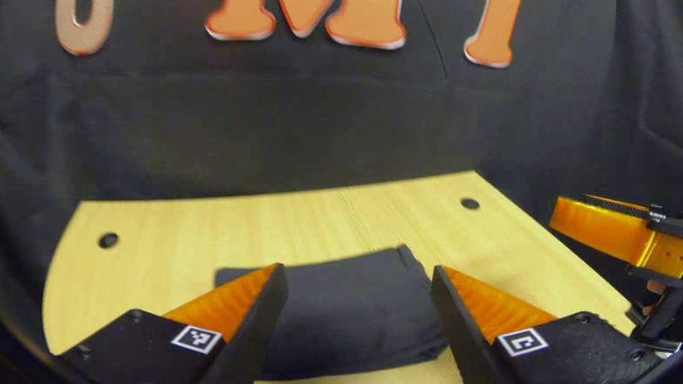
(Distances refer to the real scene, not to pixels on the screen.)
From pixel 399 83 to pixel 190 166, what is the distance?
500mm

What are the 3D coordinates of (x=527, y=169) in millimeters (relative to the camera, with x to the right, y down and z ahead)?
(559, -60, 713)

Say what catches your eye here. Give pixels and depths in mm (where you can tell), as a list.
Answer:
- black cloth wall (292, 114): 539 mm
- light wooden table (169, 245)
- jeans (349, 311)

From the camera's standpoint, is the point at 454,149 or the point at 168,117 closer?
the point at 168,117

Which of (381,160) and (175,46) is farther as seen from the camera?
(381,160)

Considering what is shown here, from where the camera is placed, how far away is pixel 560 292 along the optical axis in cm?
47.5

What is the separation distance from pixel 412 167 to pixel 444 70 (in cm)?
28.8

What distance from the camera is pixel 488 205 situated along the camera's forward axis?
0.76 meters

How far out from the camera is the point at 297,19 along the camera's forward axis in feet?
1.28

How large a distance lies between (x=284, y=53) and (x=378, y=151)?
1.087ft

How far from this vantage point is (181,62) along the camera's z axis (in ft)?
1.31

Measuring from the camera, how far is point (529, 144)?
2.128ft

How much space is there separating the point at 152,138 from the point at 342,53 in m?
0.45

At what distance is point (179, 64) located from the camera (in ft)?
1.31

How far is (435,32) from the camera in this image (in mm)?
447

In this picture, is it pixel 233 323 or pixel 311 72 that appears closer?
pixel 233 323

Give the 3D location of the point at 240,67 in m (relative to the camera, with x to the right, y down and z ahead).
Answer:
(-0.191, -0.249, 0.441)

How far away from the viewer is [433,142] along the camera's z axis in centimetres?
64.4
